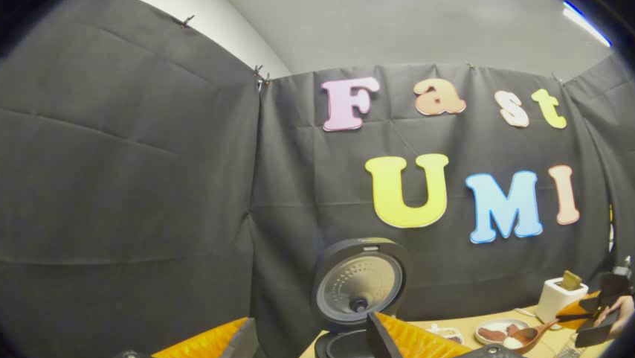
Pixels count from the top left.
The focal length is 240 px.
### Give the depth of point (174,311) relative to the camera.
57.8 centimetres

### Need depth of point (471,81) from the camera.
100.8 centimetres

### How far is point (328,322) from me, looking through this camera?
47.9 centimetres

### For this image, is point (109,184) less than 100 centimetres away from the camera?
yep

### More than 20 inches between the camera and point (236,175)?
yep

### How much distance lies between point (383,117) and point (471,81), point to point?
60.5 centimetres

